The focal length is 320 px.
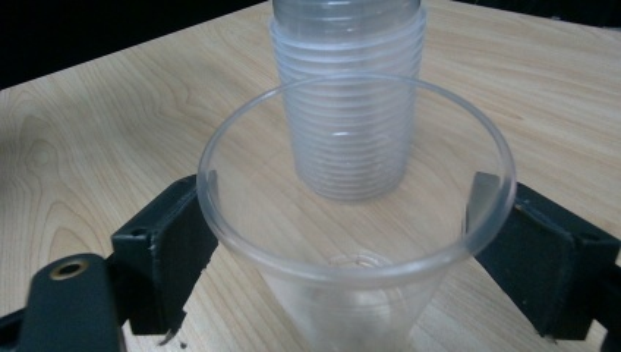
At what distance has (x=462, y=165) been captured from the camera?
3.81 inches

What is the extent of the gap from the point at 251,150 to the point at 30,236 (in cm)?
17.6

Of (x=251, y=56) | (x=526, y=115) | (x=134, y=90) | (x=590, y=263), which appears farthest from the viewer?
(x=251, y=56)

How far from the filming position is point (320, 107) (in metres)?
0.130

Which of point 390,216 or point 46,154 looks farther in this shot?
point 46,154

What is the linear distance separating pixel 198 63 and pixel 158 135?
13.1 centimetres

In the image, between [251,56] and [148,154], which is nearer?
[148,154]

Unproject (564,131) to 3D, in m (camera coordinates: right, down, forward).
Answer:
(0.170, -0.030, 0.210)

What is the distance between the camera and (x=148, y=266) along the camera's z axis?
0.066m

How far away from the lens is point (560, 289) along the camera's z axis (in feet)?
0.212

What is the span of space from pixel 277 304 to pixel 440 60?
26.4 centimetres

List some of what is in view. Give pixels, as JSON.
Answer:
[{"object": "single clear cup", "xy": [352, 248]}]

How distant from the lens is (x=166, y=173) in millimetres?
219

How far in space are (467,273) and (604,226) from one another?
7.6 cm

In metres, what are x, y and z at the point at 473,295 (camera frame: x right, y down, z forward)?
(0.072, 0.053, 0.139)

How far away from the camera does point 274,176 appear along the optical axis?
12.6 cm

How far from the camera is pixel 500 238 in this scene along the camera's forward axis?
0.081 m

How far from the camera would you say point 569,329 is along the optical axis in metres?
0.067
